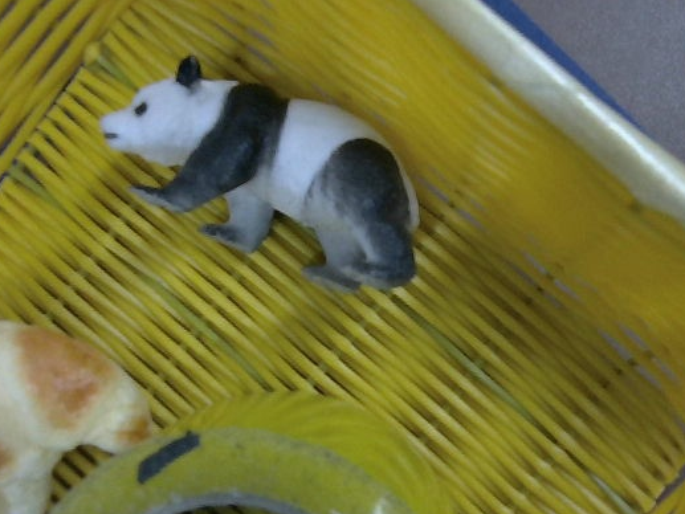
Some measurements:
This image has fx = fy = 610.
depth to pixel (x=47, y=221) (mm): 188
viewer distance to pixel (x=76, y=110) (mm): 186
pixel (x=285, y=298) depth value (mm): 184
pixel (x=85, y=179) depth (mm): 188
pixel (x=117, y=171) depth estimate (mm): 187
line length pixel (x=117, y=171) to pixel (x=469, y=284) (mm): 111
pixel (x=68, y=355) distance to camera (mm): 165
